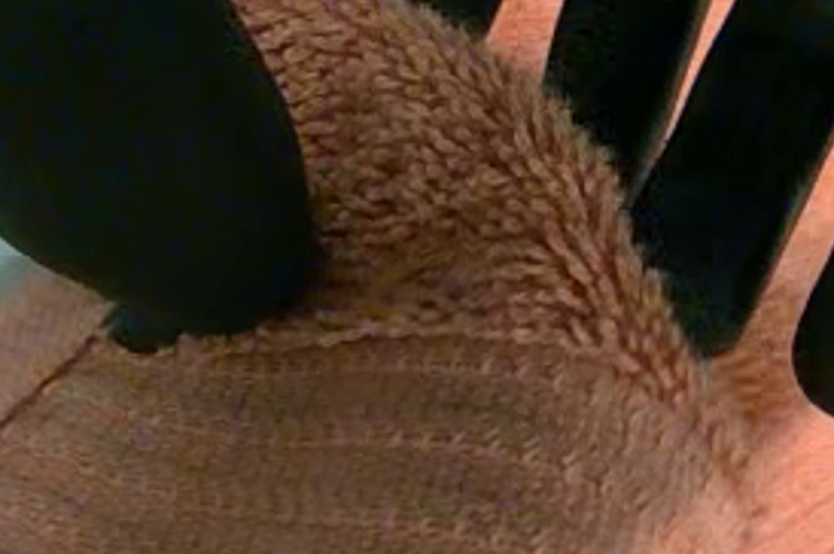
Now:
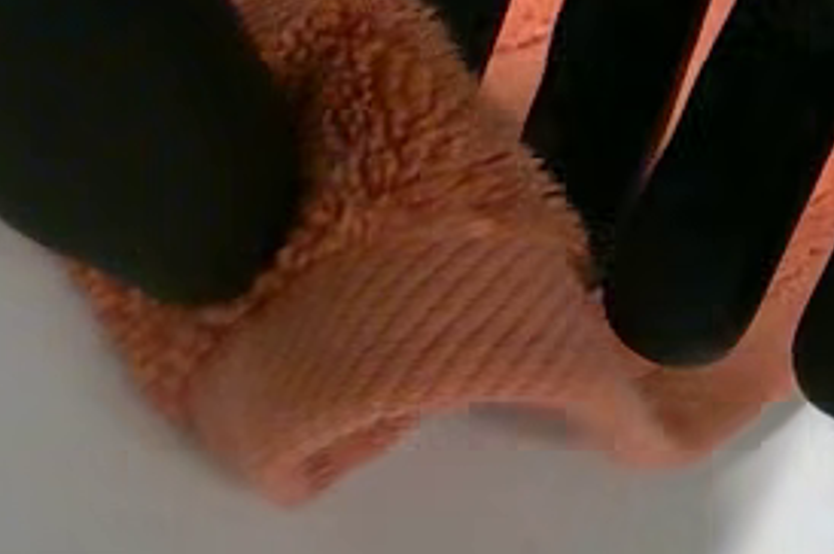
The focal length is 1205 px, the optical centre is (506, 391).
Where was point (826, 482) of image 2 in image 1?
out of view
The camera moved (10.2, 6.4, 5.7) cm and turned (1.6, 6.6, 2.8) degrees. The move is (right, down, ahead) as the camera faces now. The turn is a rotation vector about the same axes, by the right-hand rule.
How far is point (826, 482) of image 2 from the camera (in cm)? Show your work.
Match in image 1: out of view, so can't triangulate
Depth by eye ≈ 19.2 cm
